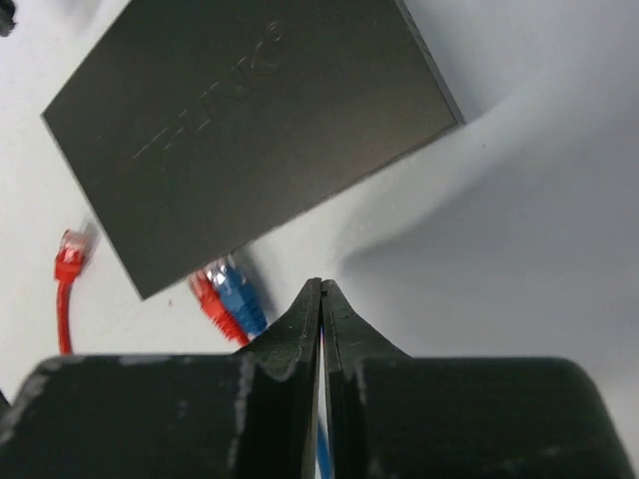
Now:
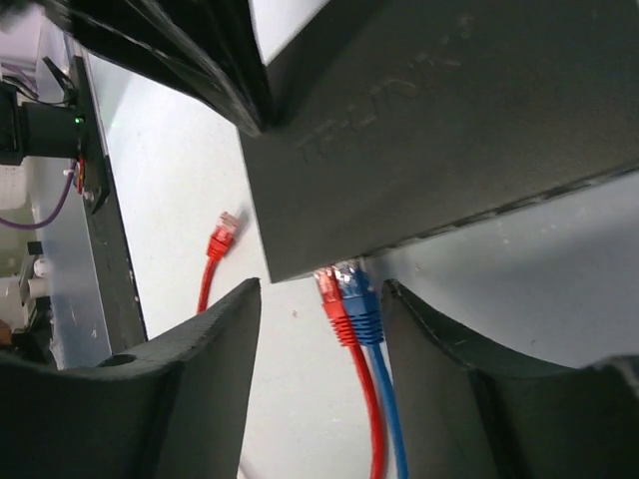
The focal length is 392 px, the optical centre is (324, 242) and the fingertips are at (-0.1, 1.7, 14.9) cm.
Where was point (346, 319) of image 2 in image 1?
[228, 314]
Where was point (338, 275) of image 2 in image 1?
[210, 276]
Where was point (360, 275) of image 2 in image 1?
[231, 270]
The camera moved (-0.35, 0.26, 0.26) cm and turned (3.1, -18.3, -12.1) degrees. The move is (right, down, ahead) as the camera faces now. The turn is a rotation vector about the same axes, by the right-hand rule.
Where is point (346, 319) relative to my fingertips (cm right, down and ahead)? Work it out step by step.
Same point in image 1: (228, 314)
Lens distortion: small
With the camera's turn undone = (228, 314) rotated by (-3.1, 18.3, 12.1) degrees = (339, 325)
Shift in x = 339 − 346 = -7 px, too small to triangulate
Depth ≈ 17.0 cm
Right of the camera = (x − centre x) × depth ÷ focal length = (346 − 324) × 17.0 ÷ 392 = 1.0 cm
Down from the camera = (y − centre y) × depth ÷ focal length = (319 − 242) × 17.0 ÷ 392 = 3.3 cm
From the fingertips = (right, down, depth) − fingertips = (1.0, 3.3, 17.0) − (-0.1, 1.7, 14.9) = (1.1, 1.6, 2.1) cm
Between the fingers? no
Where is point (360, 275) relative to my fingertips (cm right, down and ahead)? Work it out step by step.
Same point in image 1: (231, 270)
Lens distortion: small
With the camera's turn undone = (231, 270) rotated by (-3.1, 18.3, 12.1) degrees = (351, 284)
Shift in x = 351 − 360 = -9 px, too small to triangulate
Depth ≈ 16.3 cm
Right of the camera = (x − centre x) × depth ÷ focal length = (360 − 324) × 16.3 ÷ 392 = 1.5 cm
Down from the camera = (y − centre y) × depth ÷ focal length = (275 − 242) × 16.3 ÷ 392 = 1.4 cm
From the fingertips = (right, down, depth) − fingertips = (1.5, 1.4, 16.3) − (-0.1, 1.7, 14.9) = (1.6, -0.3, 1.4) cm
Between the fingers? maybe
